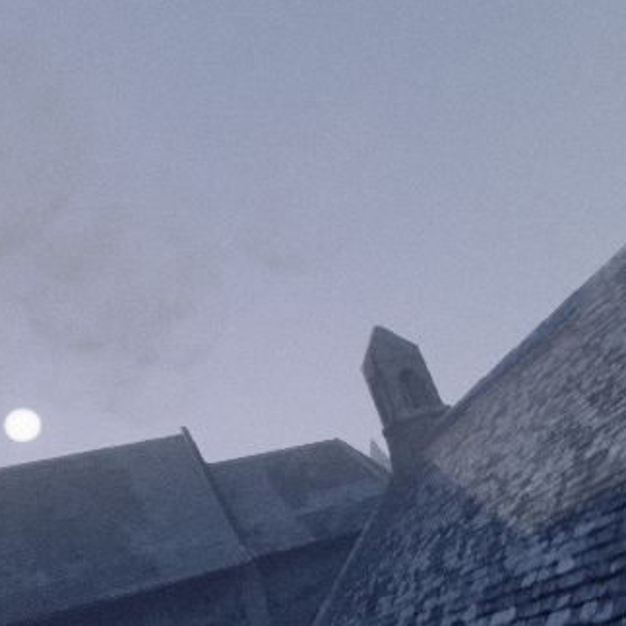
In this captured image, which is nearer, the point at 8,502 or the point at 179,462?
the point at 8,502

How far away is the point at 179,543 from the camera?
18039 millimetres

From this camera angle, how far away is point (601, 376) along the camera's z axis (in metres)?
9.06

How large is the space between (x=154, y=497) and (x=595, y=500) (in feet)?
53.5

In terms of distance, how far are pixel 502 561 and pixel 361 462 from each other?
15.7 m

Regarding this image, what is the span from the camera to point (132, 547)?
17.8 m

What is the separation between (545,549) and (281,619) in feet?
40.7

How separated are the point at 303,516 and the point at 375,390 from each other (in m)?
4.88

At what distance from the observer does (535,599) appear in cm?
669

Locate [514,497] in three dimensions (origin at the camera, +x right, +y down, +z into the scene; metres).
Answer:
(3.09, 2.88, 9.14)

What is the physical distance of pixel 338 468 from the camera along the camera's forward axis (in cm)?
2312

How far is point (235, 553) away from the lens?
17656 mm

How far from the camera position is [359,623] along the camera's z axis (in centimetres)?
1255

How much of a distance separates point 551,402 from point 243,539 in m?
11.4

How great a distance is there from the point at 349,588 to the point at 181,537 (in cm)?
587

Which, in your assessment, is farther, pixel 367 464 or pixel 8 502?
pixel 367 464

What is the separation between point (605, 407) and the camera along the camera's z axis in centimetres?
822

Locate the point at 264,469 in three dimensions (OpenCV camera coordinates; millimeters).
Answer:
(-1841, 6131, 22920)

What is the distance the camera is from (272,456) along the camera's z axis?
78.6ft

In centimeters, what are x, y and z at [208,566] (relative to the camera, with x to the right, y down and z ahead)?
(-304, 745, 1702)
